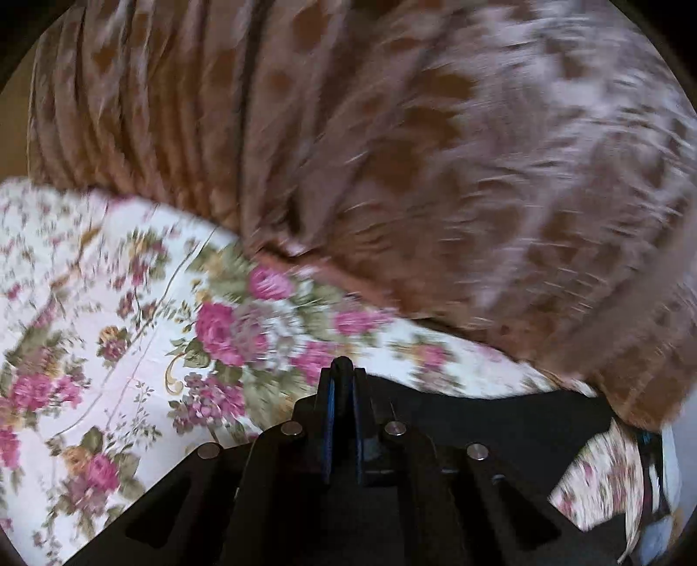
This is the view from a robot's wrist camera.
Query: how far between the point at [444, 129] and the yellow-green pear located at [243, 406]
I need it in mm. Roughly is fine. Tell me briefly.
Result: I can't find the yellow-green pear in this picture.
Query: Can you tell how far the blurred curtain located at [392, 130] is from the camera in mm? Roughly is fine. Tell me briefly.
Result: It's 208 mm away.
